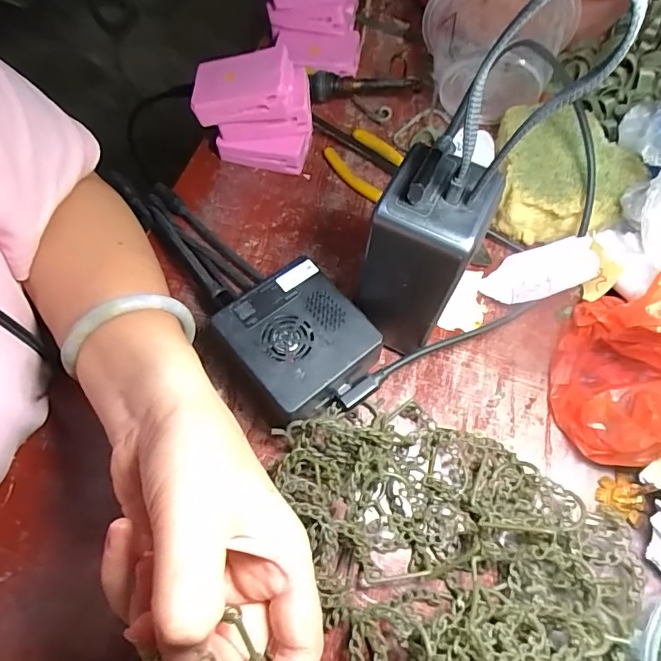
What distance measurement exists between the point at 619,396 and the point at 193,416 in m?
0.239

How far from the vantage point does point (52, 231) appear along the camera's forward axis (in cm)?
29.2

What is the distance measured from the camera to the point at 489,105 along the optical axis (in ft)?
1.334

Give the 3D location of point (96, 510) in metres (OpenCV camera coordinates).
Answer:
(-0.138, 0.106, 0.282)

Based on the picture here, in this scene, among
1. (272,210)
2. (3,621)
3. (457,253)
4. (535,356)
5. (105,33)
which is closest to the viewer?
(457,253)

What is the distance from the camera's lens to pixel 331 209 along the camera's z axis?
1.248ft

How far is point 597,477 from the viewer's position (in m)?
0.298

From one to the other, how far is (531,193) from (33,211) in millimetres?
319

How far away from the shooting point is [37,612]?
259 millimetres

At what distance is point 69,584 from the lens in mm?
265

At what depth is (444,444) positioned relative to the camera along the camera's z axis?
0.940ft

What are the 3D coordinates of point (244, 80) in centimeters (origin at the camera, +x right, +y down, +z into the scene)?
(-6.1, -17.8, 34.2)

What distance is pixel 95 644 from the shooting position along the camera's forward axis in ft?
0.840

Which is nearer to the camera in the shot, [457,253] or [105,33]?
[457,253]

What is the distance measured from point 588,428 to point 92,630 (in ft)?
0.979

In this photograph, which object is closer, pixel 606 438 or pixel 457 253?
pixel 457 253

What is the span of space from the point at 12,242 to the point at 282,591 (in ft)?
0.763

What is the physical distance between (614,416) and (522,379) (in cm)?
6.5

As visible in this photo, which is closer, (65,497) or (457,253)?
(457,253)

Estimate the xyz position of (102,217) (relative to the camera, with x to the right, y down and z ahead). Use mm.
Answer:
(-145, -72, 305)

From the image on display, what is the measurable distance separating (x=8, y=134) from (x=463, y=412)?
304 mm

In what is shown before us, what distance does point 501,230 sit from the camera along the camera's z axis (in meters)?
0.375

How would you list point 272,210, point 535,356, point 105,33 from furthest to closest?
point 105,33
point 272,210
point 535,356
